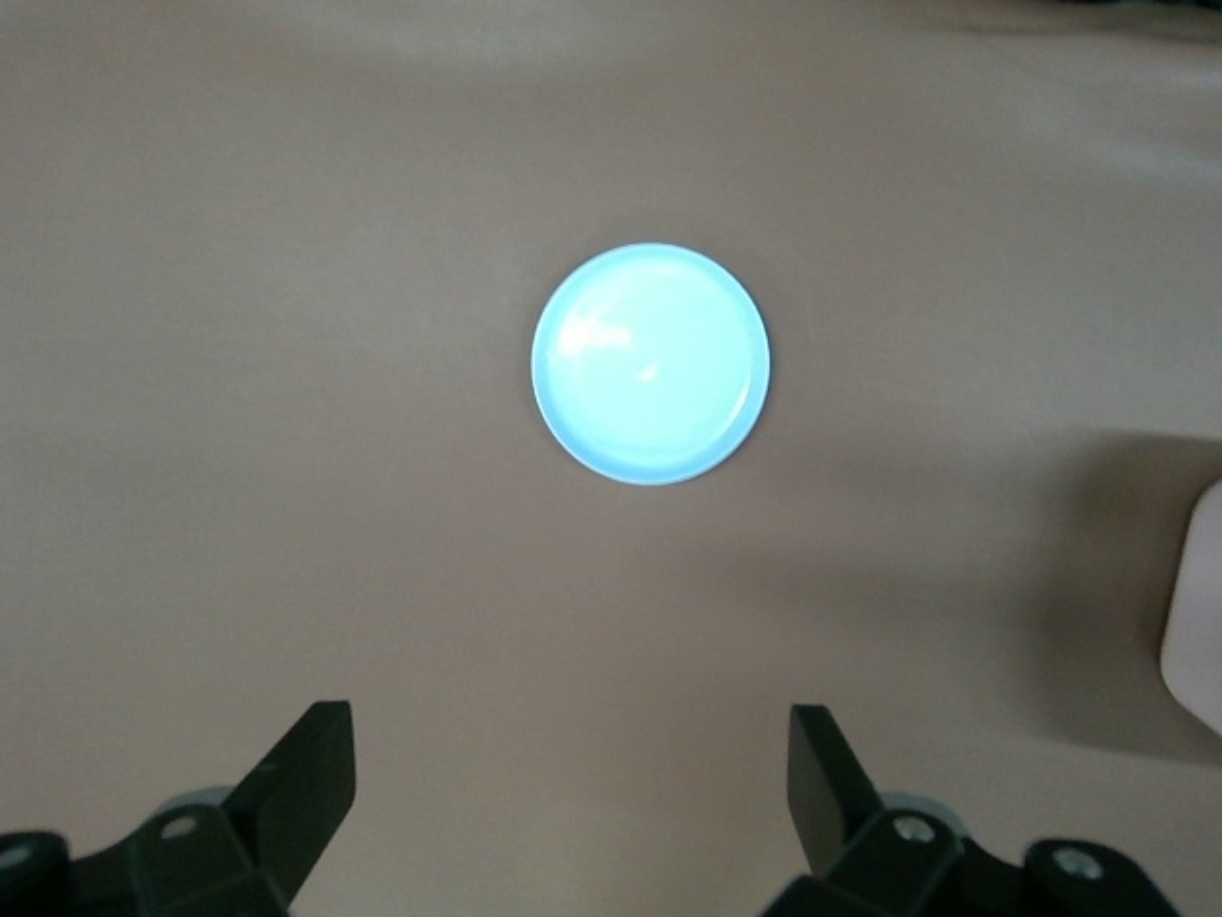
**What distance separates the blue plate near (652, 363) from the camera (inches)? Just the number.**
23

